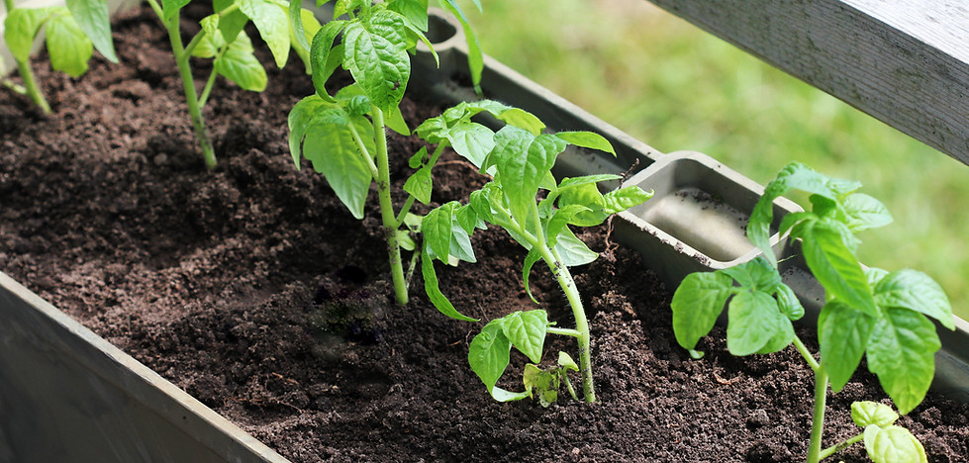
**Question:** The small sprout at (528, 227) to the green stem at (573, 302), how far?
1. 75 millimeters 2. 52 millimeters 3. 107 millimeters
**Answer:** 2. 52 millimeters

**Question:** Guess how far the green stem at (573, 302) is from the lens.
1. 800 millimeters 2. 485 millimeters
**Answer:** 1. 800 millimeters

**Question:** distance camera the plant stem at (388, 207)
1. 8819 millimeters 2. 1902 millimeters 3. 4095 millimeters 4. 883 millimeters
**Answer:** 4. 883 millimeters

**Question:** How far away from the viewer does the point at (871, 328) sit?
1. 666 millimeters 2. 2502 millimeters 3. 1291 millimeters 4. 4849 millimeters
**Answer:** 1. 666 millimeters

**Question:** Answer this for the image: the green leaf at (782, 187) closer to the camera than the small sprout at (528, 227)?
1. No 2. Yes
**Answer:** 2. Yes

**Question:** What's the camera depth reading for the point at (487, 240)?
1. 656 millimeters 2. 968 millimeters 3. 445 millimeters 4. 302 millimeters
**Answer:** 2. 968 millimeters

